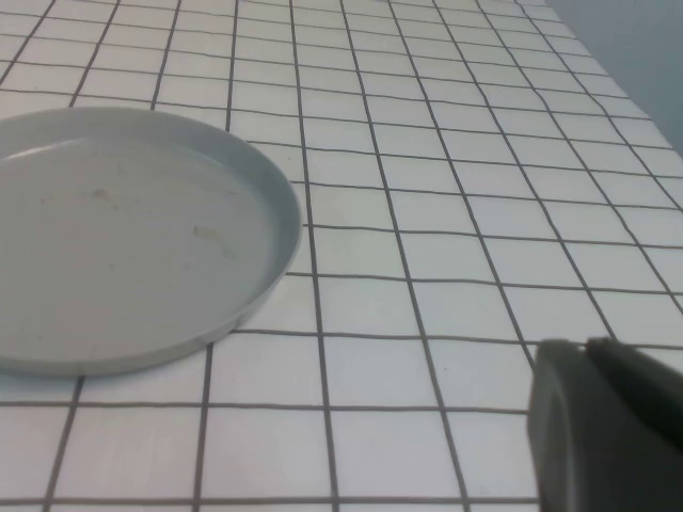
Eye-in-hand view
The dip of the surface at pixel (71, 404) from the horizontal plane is 0 deg.
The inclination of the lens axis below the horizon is 40 deg.
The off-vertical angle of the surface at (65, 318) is 90 deg.
